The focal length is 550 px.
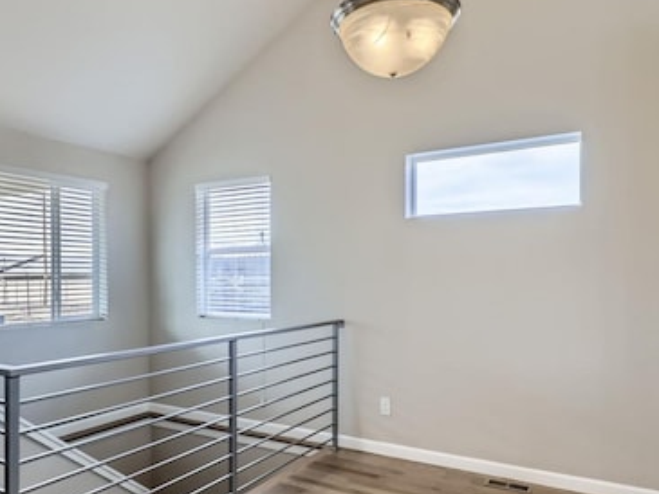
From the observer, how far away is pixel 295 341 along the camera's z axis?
422cm

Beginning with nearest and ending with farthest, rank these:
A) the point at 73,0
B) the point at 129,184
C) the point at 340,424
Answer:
1. the point at 73,0
2. the point at 340,424
3. the point at 129,184

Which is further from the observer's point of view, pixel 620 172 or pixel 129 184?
pixel 129 184

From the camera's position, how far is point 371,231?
3851 millimetres

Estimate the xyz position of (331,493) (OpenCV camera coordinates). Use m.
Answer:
(0.00, 1.41, 3.11)

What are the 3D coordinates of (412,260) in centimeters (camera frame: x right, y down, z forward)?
(54, 10, 372)

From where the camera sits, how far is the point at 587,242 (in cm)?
325

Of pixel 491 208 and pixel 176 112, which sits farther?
pixel 176 112

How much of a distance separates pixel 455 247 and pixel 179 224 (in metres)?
2.40

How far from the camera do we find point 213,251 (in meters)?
4.56

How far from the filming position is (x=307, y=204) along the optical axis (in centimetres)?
409

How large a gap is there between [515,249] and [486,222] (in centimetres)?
24

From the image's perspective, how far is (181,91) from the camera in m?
4.28

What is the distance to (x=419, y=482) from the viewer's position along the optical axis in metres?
3.30

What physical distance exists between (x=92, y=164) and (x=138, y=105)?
0.68 metres

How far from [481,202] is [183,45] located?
230cm

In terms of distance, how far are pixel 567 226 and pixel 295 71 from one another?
2201 mm

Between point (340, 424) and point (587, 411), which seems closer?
point (587, 411)

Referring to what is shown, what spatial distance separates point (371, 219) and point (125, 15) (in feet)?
6.71

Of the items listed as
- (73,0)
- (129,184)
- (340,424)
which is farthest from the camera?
(129,184)

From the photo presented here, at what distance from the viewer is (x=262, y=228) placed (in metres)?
4.30

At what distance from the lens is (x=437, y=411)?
3610 mm

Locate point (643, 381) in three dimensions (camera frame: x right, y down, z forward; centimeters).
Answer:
(168, 73, 310)
